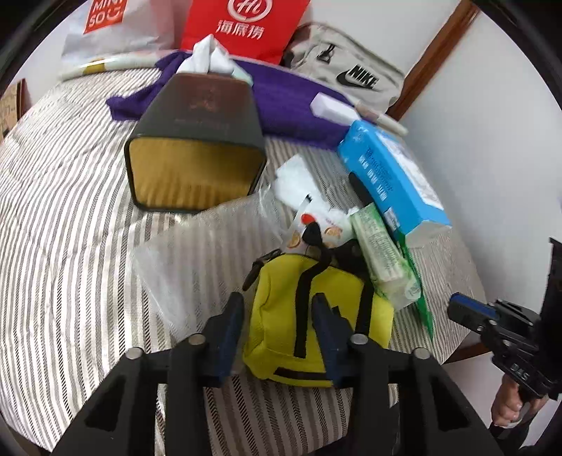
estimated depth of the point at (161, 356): 6 centimetres
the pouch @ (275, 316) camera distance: 9 centimetres
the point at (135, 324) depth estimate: 9 centimetres
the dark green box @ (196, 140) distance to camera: 10 centimetres
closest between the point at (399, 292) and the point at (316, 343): the point at (316, 343)
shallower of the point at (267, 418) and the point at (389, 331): the point at (267, 418)
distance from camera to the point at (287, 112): 21 centimetres
